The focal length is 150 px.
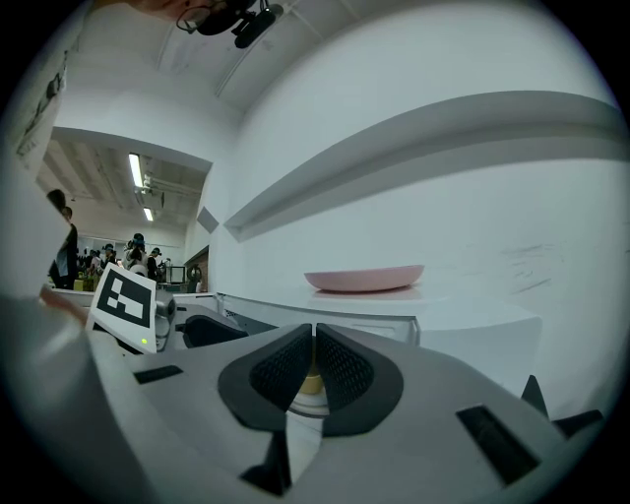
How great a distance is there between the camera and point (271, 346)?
2.70 inches

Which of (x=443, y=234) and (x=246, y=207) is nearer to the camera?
(x=443, y=234)

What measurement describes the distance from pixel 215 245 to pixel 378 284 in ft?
4.728

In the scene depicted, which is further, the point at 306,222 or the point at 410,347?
the point at 306,222

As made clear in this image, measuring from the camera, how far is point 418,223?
0.434 meters

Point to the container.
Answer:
(311, 379)

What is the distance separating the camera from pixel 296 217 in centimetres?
81.2

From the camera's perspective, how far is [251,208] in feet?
3.124

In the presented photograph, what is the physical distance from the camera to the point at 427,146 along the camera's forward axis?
40.9 centimetres

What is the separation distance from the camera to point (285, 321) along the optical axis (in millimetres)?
178

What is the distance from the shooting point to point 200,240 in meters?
2.290

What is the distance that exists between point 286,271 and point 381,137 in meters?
0.763

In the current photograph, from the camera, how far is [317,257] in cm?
69.5

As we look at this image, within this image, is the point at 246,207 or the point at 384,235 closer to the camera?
the point at 384,235

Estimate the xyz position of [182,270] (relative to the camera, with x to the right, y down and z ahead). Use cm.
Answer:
(-381.7, 60.7, 342.9)

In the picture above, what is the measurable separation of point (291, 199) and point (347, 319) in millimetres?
826

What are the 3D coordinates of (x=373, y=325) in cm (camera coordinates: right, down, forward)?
(5.4, 7.1, 12.4)

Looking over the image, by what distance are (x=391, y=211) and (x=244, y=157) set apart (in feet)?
4.052
